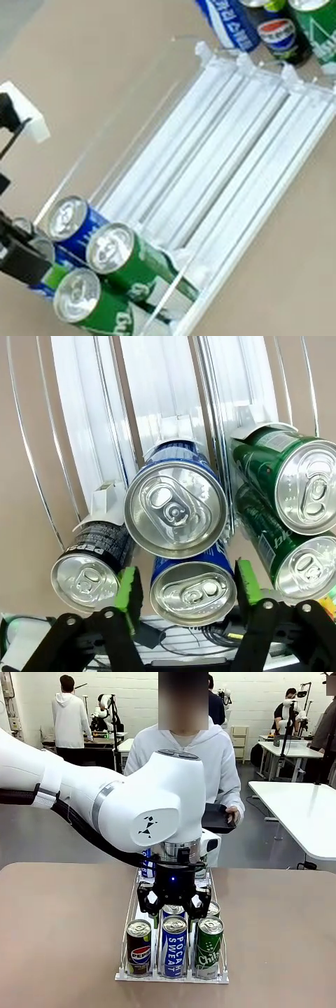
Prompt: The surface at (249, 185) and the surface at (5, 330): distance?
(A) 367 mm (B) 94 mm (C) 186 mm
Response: (A)

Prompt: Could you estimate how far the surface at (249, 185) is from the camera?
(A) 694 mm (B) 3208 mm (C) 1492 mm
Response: (A)

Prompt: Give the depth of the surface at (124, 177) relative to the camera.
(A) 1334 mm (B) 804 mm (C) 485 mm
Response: (B)

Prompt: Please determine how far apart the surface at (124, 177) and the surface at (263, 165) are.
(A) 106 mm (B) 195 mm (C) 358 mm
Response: (B)

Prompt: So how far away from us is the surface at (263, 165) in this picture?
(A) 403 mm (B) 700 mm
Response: (B)

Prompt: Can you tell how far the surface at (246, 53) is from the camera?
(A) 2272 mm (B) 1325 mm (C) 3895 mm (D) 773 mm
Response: (D)

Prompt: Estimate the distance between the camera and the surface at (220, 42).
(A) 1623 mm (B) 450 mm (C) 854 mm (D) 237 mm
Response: (C)

